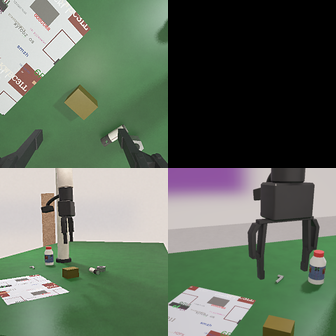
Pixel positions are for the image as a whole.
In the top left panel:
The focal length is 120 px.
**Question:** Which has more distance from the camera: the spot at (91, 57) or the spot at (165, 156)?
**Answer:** the spot at (165, 156)

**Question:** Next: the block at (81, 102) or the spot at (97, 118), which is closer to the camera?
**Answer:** the block at (81, 102)

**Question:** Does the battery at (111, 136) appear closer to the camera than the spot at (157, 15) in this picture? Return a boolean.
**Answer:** false

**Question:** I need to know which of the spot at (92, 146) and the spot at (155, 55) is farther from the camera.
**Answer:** the spot at (92, 146)

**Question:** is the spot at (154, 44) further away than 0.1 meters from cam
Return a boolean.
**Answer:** true

